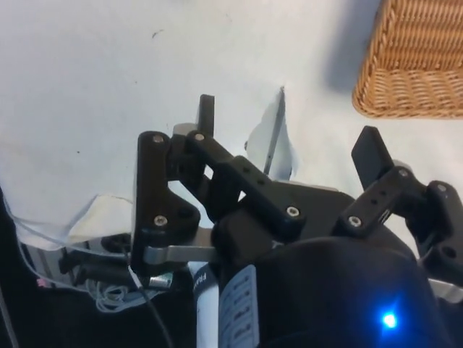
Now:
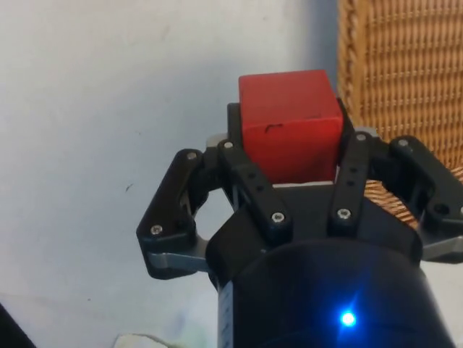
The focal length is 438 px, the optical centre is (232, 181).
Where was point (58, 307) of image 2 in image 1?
[43, 156]
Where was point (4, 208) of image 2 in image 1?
[20, 31]
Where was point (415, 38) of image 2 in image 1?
out of view
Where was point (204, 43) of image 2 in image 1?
out of view
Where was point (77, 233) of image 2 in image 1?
[88, 75]
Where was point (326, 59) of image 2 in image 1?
out of view
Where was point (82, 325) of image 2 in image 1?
[63, 179]
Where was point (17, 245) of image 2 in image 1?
[20, 77]
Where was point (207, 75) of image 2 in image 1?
out of view
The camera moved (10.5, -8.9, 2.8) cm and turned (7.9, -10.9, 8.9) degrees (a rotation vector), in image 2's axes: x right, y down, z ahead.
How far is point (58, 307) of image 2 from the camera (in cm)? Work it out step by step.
Match in image 1: (43, 156)
Lens distortion: small
With the camera's turn undone = (43, 156) rotated by (-7.9, 10.9, -8.9) degrees = (137, 238)
Disparity in x = 137 - 58 = 79 px
Pixels from centre = 137 - 232 = -95 px
Depth = (focal length * move right - pixels from centre * move ahead) / disparity = (438 * 10.5 - (-95) * 2.8) / 79 = (4599 - (-266)) / 79 = 4865 / 79 = 61.6 cm
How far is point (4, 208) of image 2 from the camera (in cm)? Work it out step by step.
Match in image 1: (20, 31)
Lens distortion: small
With the camera's turn undone = (20, 31) rotated by (-7.9, 10.9, -8.9) degrees = (106, 128)
Disparity in x = 106 - 4 = 102 px
Pixels from centre = 106 - 232 = -126 px
Depth = (focal length * move right - pixels from centre * move ahead) / disparity = (438 * 10.5 - (-126) * 2.8) / 102 = (4599 - (-352.8)) / 102 = 4951.8 / 102 = 48.5 cm
